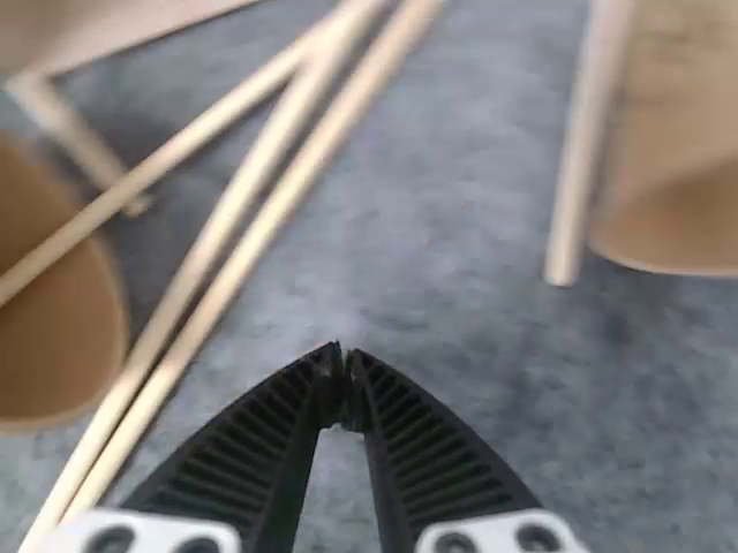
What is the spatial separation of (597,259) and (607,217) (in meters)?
0.041

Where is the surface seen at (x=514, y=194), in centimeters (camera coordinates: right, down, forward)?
(3.7, -2.3, 14.4)

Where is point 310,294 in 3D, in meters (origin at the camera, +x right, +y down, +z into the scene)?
(-0.019, 0.005, 0.141)

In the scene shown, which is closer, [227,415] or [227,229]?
[227,415]

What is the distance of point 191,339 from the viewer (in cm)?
13.6

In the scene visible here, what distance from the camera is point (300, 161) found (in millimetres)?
141

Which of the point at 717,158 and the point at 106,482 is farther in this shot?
the point at 106,482

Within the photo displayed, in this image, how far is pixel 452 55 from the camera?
0.148m

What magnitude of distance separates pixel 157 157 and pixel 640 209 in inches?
4.97

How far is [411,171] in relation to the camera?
14.5 centimetres

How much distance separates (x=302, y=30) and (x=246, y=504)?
0.410ft

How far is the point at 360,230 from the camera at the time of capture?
143mm

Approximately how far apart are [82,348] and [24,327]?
1.5 cm

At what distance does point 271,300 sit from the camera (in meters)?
0.141

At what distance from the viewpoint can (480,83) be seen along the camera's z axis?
14.7 cm

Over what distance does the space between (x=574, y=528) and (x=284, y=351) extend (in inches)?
3.45

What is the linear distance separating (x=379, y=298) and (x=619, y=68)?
9.4 cm

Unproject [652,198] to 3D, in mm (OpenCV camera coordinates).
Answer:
(71, -20, 136)

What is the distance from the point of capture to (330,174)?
0.144 m

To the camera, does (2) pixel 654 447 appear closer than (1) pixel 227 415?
No

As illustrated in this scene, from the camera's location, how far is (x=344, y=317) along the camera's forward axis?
0.460ft
